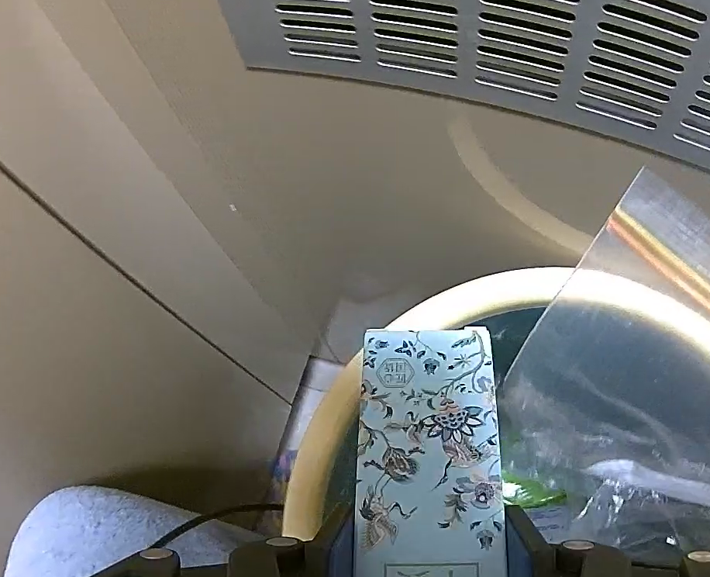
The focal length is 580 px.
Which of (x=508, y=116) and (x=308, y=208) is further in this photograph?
(x=308, y=208)

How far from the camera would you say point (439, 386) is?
152 mm

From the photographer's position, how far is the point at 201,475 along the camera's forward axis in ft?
1.802

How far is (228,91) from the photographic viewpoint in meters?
0.279

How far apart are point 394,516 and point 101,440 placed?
325 millimetres

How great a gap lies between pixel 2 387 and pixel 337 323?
37.9 centimetres

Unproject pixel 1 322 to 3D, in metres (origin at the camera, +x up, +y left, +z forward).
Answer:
(-0.010, 0.198, 0.279)

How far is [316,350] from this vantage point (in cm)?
76.2

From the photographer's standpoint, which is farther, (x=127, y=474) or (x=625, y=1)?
(x=127, y=474)

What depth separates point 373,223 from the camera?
1.205ft

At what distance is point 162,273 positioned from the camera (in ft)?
1.399

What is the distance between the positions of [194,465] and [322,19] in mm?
446

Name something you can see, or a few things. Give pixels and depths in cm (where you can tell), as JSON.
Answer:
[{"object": "bin", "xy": [556, 278]}, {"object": "slotted vent", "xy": [524, 40], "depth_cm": 18.7}]

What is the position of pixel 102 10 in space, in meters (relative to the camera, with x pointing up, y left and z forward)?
(0.137, 0.124, 0.238)

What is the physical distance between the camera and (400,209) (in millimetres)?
338

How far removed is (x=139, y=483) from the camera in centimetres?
44.0

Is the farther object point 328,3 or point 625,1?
point 328,3

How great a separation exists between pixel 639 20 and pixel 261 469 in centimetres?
67.1
